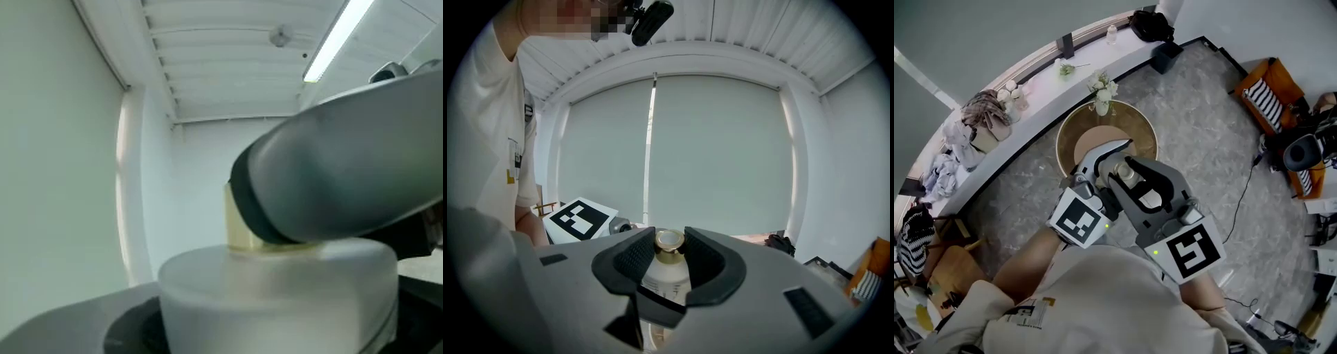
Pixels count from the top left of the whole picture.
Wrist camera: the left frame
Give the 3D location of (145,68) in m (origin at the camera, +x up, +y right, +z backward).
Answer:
(1.102, -0.832, -1.769)

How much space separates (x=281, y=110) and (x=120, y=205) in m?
2.763

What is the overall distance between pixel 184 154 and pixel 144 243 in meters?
1.696

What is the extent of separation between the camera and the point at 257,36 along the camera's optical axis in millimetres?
1732

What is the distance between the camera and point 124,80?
6.024ft

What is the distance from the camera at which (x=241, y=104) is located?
3010 millimetres

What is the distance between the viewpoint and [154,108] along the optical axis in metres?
2.190

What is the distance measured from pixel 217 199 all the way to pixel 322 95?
256.1cm

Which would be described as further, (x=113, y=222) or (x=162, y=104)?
(x=162, y=104)

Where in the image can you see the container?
(279,335)

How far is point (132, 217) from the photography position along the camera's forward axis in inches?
60.23

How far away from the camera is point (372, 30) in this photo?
1.319 metres

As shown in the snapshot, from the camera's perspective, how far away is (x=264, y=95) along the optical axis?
2805mm

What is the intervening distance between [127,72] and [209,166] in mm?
1638

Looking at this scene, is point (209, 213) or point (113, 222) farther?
point (209, 213)

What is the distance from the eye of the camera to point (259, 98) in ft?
9.466

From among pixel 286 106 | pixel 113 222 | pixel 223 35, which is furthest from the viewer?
pixel 286 106

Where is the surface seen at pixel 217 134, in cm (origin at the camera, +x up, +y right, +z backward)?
(70.6, -7.3, -299.9)
